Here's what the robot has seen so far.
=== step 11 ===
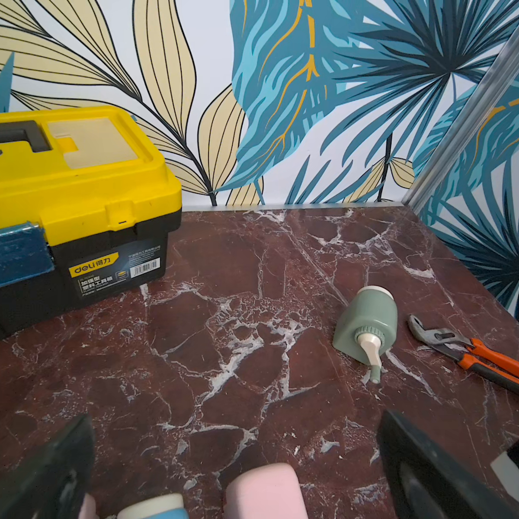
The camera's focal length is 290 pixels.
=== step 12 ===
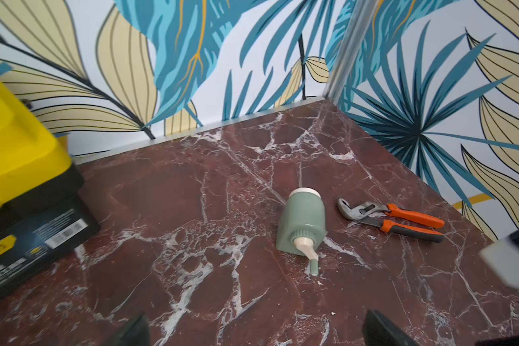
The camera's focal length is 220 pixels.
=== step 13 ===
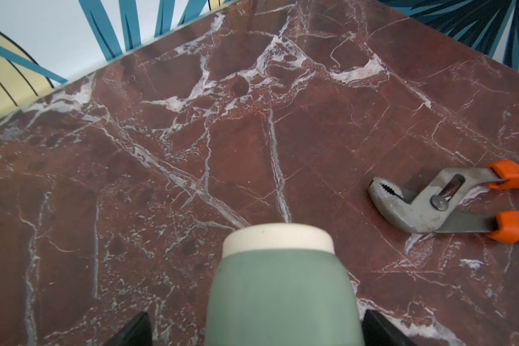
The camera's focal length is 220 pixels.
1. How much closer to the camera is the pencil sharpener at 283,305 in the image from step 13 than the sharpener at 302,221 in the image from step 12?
22.2 cm
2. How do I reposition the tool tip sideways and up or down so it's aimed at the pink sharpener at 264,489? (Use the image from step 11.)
right 2.2 cm, down 17.0 cm
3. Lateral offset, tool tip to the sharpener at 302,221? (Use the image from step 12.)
right 5.9 cm
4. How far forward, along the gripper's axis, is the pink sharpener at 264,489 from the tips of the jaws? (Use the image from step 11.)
about 6.6 cm
